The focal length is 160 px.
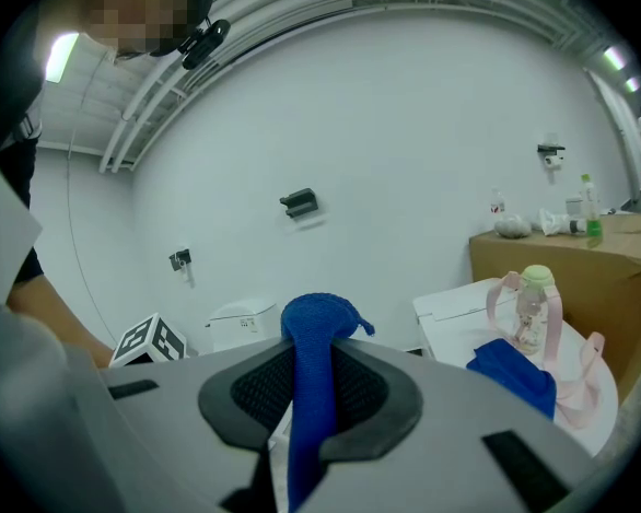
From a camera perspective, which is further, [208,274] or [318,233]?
[208,274]

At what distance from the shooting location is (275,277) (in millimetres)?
992

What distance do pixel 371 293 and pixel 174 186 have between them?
1863 millimetres

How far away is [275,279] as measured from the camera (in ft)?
3.261

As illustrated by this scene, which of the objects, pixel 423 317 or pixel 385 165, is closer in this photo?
pixel 423 317

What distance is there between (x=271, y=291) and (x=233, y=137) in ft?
3.713

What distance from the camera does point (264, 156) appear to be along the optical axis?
91.3 centimetres

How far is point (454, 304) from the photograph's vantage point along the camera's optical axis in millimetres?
489

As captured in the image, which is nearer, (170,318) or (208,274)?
(208,274)

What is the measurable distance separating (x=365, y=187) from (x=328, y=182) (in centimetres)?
20.0

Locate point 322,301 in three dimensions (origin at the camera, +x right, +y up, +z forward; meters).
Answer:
(0.001, -0.030, 0.106)

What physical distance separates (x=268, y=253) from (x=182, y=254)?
32.47 inches

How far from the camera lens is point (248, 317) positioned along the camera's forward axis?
719mm

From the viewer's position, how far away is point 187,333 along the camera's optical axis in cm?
133.1

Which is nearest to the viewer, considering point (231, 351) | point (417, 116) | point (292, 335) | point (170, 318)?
point (231, 351)

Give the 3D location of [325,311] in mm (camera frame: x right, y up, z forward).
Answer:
(3, -35, 102)

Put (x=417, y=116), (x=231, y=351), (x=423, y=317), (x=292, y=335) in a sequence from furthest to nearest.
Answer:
(x=417, y=116) → (x=423, y=317) → (x=292, y=335) → (x=231, y=351)

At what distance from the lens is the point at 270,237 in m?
0.966

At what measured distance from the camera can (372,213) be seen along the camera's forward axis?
81.7cm

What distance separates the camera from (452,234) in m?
0.728

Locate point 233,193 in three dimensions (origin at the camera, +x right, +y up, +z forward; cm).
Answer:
(-58.5, 43.0, 99.4)

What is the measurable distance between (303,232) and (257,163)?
549mm

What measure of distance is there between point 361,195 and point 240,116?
1.078 meters
